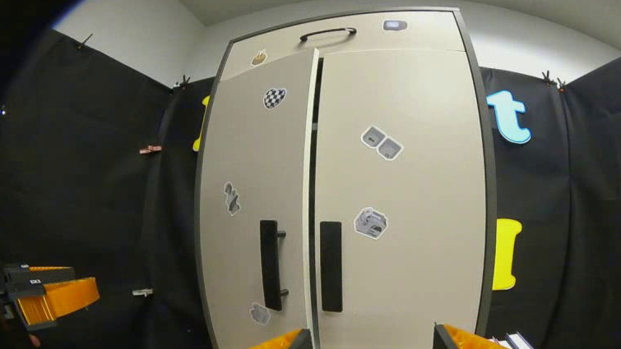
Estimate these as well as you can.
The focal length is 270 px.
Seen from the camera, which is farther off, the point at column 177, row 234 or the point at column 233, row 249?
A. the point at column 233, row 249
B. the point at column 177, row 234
B

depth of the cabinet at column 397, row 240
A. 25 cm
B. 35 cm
B

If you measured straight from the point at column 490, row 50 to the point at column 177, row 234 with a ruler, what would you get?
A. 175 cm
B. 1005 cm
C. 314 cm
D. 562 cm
A

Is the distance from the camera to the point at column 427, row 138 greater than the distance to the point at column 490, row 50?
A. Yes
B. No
B

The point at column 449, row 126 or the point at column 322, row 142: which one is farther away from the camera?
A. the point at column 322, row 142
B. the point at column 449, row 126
A

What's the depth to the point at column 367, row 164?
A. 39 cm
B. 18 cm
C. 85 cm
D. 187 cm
A

